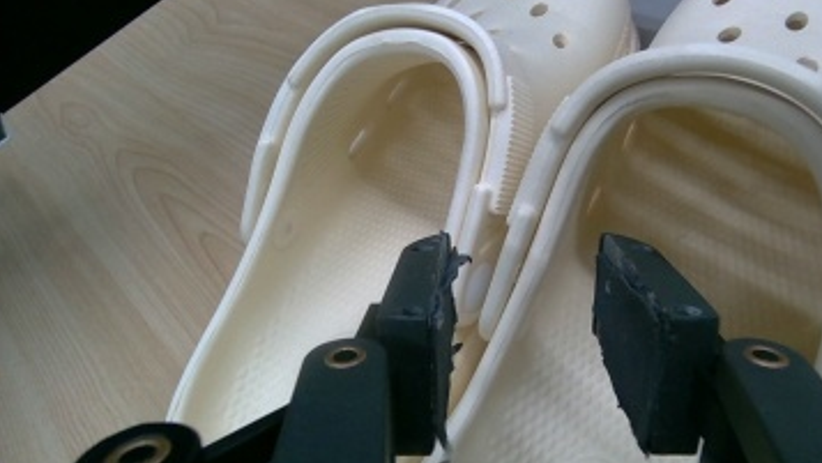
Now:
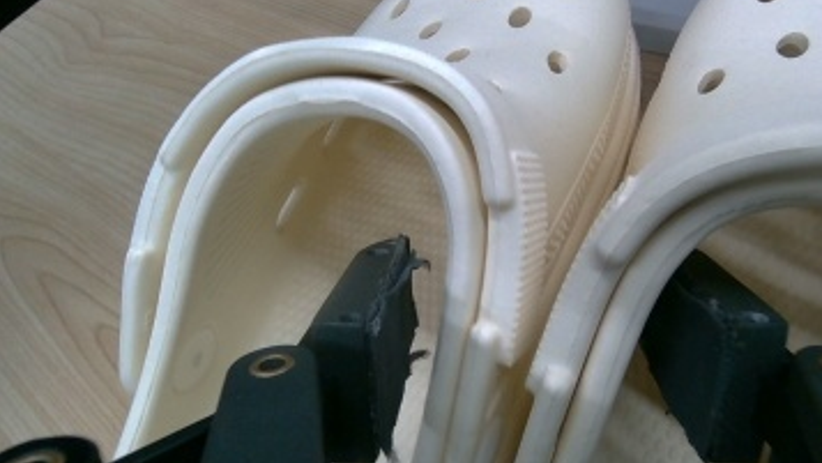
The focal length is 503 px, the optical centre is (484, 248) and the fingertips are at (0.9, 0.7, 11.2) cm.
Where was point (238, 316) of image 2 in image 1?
[317, 209]
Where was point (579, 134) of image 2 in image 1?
[565, 86]
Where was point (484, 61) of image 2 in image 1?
[507, 36]
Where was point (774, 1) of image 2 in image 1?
[725, 5]
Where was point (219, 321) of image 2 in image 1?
[305, 206]
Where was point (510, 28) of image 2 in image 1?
[530, 17]
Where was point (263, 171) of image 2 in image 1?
[348, 101]
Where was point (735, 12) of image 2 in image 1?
[695, 11]
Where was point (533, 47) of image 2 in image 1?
[544, 29]
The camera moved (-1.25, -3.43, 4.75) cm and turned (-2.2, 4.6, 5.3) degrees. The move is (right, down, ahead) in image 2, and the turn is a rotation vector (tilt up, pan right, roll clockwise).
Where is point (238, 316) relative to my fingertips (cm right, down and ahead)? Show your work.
Same point in image 1: (317, 209)
Lens distortion: small
With the camera's turn undone = (317, 209) rotated by (2.2, -4.6, -5.3) degrees = (266, 206)
Shift in y = 206 - 316 = -110 px
Pixels from centre = 206 - 248 = -42 px
Depth = (focal length · move down - pixels from centre · move ahead) / shift = (503 · (-3.43) - (-42) · 4.75) / (-110) = (-1725.29 - (-199.5)) / (-110) = -1525.79 / (-110) = 13.9 cm
Right of the camera = (x - centre x) · depth / focal length = (238 - 484) · 13.9 / 503 = -6.8 cm
Down from the camera = (y - centre y) · depth / focal length = (316 - 248) · 13.9 / 503 = 1.9 cm
From the fingertips = (right, down, depth) - fingertips = (-6.8, 1.9, 13.9) - (0.9, 0.7, 11.2) = (-7.7, 1.2, 2.7) cm
Between the fingers? no
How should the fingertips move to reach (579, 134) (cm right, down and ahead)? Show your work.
Same point in image 1: (565, 86)
Lens distortion: small
With the camera's turn undone = (565, 86) rotated by (2.2, -4.6, -5.3) degrees = (509, 61)
Shift in y = 61 - 134 = -73 px
Pixels from centre = 61 - 248 = -187 px
Depth = (focal length · move down - pixels from centre · move ahead) / shift = (503 · (-3.43) - (-187) · 4.75) / (-73) = (-1725.29 - (-888.25)) / (-73) = -837.04 / (-73) = 11.5 cm
Right of the camera = (x - centre x) · depth / focal length = (579 - 484) · 11.5 / 503 = 2.2 cm
Down from the camera = (y - centre y) · depth / focal length = (134 - 248) · 11.5 / 503 = -2.6 cm
From the fingertips = (right, down, depth) - fingertips = (2.2, -2.6, 11.5) - (0.9, 0.7, 11.2) = (1.3, -3.3, 0.3) cm
Between the fingers? no
